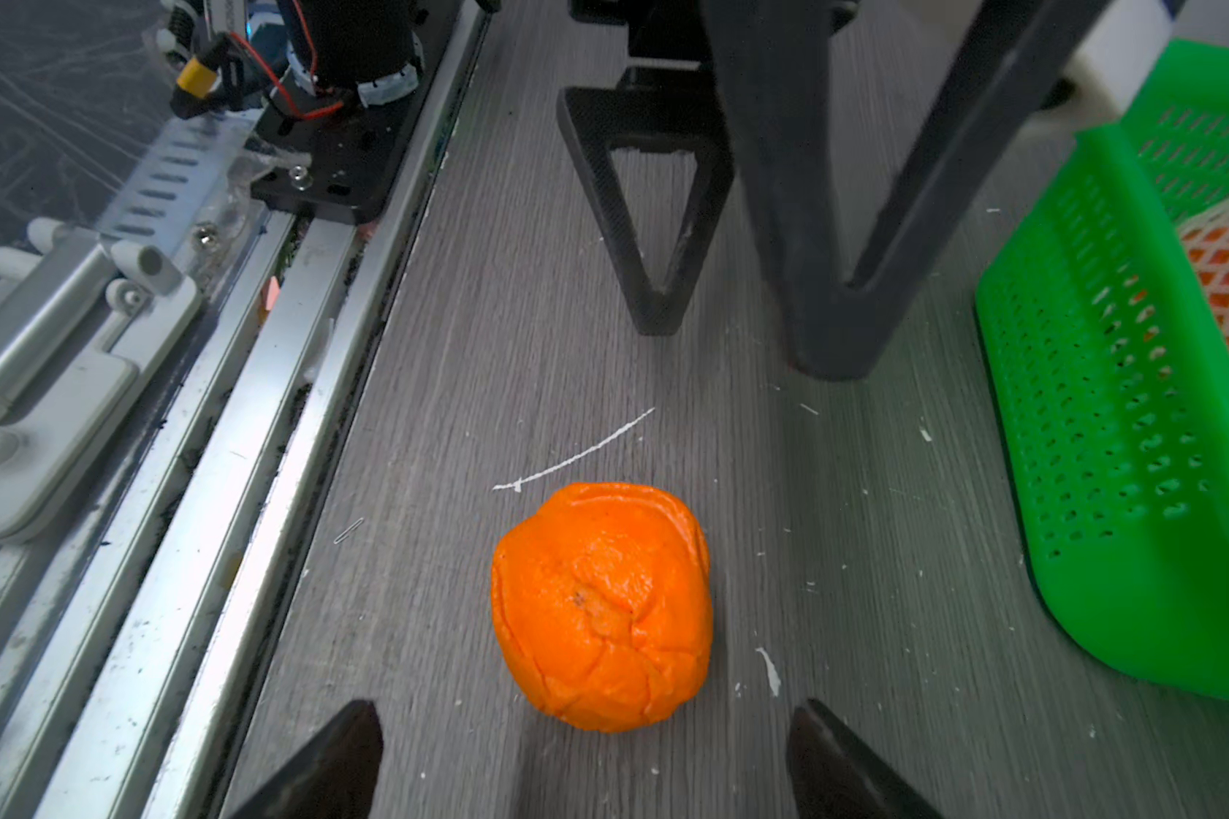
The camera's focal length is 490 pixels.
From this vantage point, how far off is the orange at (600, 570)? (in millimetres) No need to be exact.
About 132 mm.
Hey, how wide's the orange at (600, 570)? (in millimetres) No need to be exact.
About 61 mm.
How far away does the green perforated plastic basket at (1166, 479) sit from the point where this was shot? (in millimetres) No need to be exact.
About 151 mm.
